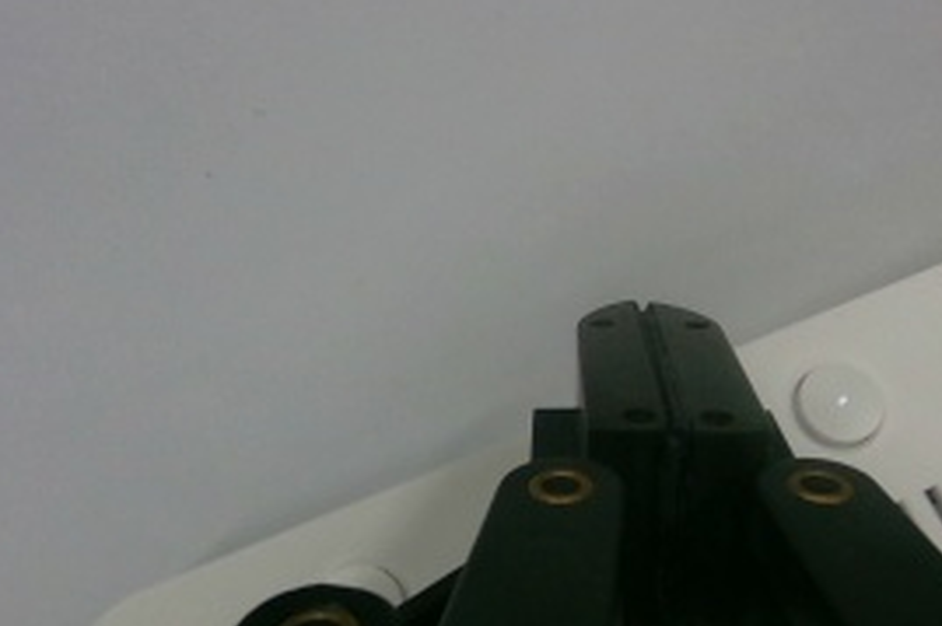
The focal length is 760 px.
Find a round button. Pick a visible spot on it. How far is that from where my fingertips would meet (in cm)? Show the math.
Where the fingertips would meet: at (656, 416), depth: about 11.2 cm
Round button: at (835, 403), depth: about 12.8 cm
Ahead = object depth - fingertip depth = 12.8 - 11.2 = 1.6 cm
Right of the fingertips: about 3.2 cm
Down from the fingertips: about -0.2 cm
Distance = sqrt(ahead^2 + right^2 + down^2) = sqrt(1.6^2 + 3.2^2 + (-0.2)^2) = 3.6 cm
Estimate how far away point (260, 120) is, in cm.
19.0
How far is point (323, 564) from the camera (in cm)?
11.8
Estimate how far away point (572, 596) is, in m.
0.063
